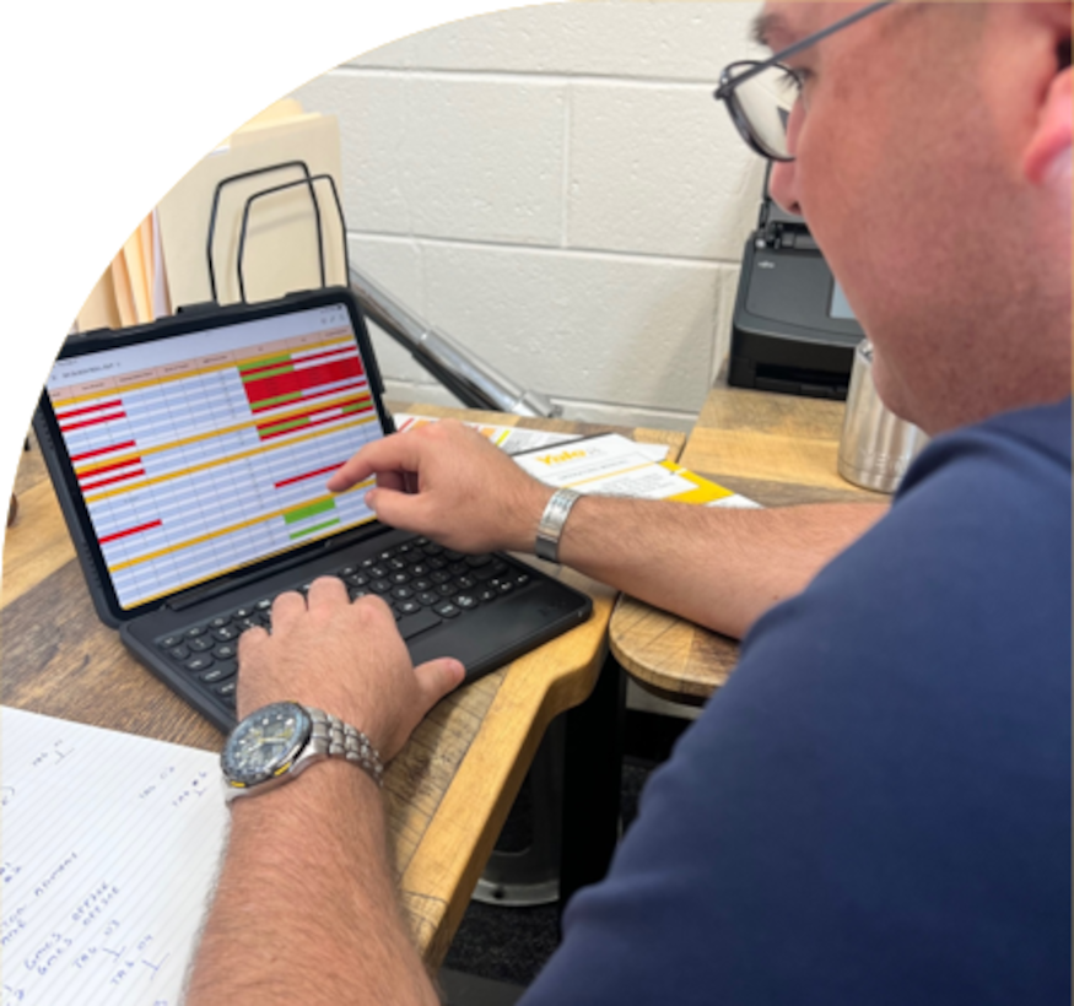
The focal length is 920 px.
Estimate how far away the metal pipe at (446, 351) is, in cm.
123.1
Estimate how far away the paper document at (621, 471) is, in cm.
95.5
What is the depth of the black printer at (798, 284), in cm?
122.7
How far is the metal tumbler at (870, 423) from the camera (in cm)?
97.2
